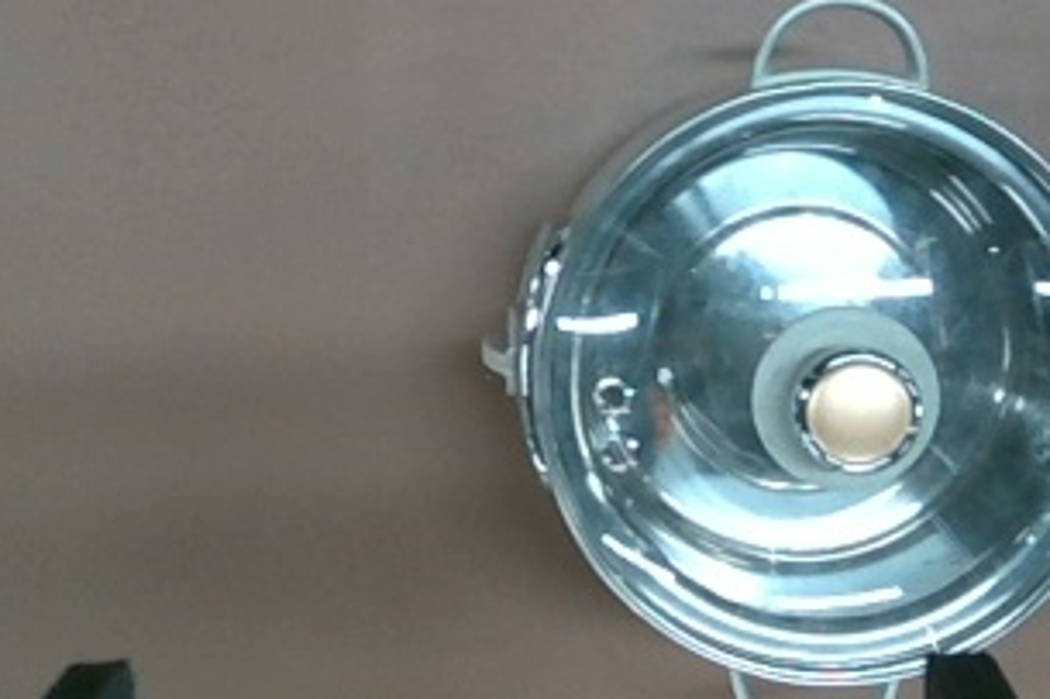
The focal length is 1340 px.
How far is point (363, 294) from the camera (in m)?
0.655
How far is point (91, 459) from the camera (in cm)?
65.7
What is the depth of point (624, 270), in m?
0.597
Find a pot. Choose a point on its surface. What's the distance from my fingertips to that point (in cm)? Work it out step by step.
Where the fingertips would meet: pixel (533, 680), depth ≈ 16.4 cm
Pot: pixel (814, 359), depth ≈ 48.7 cm
Forward = object depth - fingertip depth = 48.7 - 16.4 = 32.3 cm
Right of the fingertips ≈ 8.1 cm
Down from the fingertips ≈ 0.0 cm
Total distance = sqrt(forward^2 + right^2 + down^2) = sqrt(32.3^2 + 8.1^2 + 0.0^2) = 33.3 cm
